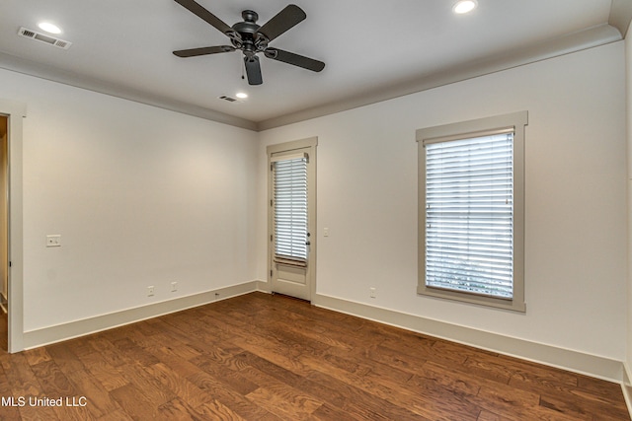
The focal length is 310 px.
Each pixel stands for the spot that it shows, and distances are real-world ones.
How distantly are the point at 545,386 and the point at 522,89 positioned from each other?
2.63m

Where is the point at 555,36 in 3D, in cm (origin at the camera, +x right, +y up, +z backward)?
(209, 151, -274)

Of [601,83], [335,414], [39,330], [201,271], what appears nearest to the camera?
[335,414]

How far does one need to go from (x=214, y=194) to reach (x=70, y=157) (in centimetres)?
185

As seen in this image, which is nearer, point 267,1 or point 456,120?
point 267,1

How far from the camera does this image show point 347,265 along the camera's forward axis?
4.34 m

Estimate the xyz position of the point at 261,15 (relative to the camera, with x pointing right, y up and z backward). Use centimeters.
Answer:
(-42, 151, -243)

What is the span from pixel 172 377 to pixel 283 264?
2.59 m

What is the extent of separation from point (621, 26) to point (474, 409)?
3149 millimetres

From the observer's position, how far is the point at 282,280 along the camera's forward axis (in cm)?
515

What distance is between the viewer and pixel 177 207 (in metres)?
4.44

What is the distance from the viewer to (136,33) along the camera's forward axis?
2678 mm

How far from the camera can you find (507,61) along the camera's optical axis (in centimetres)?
305

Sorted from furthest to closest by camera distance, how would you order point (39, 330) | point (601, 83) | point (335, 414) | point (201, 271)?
point (201, 271) > point (39, 330) > point (601, 83) > point (335, 414)

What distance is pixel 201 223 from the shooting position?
4723 millimetres

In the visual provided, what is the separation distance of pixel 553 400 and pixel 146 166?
4817 millimetres

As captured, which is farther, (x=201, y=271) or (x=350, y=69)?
(x=201, y=271)

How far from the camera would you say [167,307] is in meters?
4.31

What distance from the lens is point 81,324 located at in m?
3.55

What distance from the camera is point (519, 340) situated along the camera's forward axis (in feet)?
9.90

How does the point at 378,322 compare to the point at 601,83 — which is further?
the point at 378,322

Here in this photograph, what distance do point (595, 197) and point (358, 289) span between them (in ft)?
8.67

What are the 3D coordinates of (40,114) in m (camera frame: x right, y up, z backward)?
(-2.87, 1.00, -3.29)
